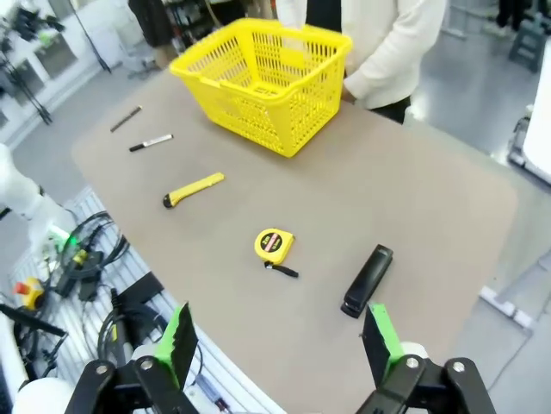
spatial distance the stapler at <368, 279> to the basket at <263, 71> - 62 centimeters.
the stapler at <368, 279> len - 12 centimeters.
farther from lens, the basket at <263, 71> or the stapler at <368, 279> - The basket.
